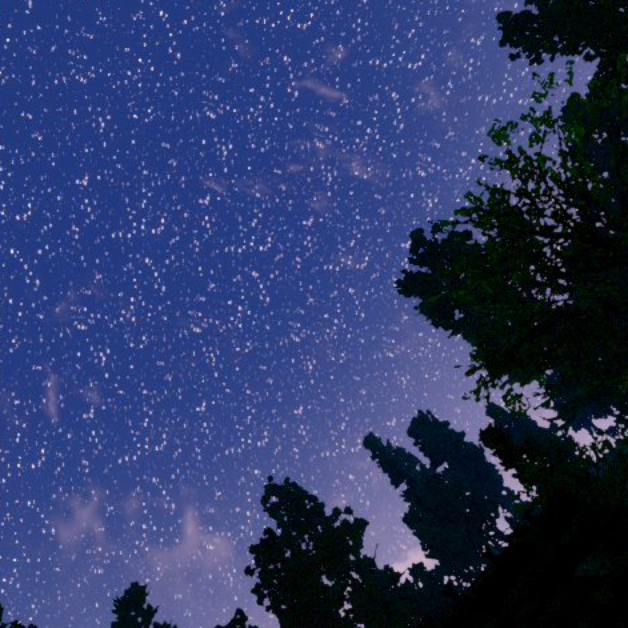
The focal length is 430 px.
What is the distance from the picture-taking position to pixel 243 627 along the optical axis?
60.3 m

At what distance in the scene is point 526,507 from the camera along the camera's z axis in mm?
30753

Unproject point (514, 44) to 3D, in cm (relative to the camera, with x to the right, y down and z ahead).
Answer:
(3275, -4340, 6857)

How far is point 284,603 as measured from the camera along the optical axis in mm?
63845

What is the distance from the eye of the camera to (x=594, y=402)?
216 feet

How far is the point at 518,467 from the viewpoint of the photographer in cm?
4349

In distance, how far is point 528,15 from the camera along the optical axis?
208ft

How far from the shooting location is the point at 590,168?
10553 millimetres

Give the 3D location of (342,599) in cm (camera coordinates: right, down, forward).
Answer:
(412, 3979, 5761)

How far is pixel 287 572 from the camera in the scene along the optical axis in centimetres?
6553

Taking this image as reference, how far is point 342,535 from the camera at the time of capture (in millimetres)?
66018
